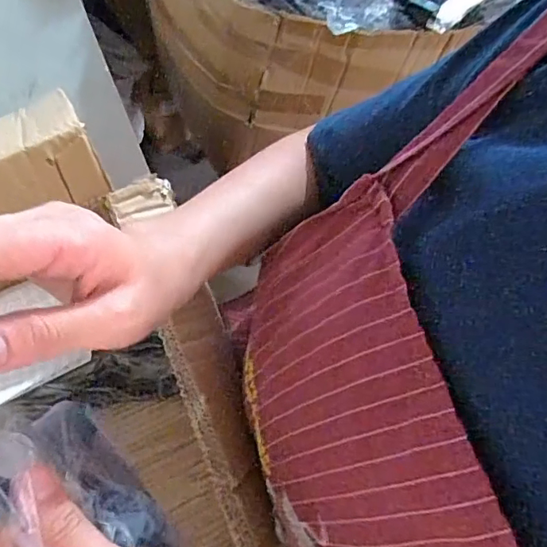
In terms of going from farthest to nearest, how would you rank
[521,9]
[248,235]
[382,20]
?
[382,20] → [248,235] → [521,9]

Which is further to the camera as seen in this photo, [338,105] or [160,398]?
[338,105]

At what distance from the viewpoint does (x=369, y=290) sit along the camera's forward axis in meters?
0.265

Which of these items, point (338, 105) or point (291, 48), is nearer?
point (291, 48)

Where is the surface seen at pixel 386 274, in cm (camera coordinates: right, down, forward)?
(5.1, -0.1, 25.9)

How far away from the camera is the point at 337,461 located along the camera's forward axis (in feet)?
0.903

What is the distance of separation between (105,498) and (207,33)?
0.532m

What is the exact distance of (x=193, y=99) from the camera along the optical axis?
72.4 centimetres

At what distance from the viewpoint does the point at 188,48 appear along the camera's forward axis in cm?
65.3

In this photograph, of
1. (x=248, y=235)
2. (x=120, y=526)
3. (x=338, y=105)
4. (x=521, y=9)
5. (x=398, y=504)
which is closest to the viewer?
(x=398, y=504)

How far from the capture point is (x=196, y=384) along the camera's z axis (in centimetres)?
37.8

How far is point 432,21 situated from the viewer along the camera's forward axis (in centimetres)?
56.5

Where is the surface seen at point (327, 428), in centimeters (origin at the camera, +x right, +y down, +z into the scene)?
(2.4, 7.7, 27.8)

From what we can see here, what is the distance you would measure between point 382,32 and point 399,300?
1.359ft

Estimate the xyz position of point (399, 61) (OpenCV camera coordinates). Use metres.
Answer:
(0.140, -0.246, 0.598)

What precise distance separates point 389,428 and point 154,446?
33.2 cm

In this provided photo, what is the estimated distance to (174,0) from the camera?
61.8 cm

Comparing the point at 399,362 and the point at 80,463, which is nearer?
the point at 399,362

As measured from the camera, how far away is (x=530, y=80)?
0.239 meters

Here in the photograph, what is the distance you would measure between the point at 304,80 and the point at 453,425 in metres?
0.490

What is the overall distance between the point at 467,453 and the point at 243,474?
191 mm

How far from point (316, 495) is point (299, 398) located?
5.0cm

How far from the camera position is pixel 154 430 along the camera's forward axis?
52.1 centimetres
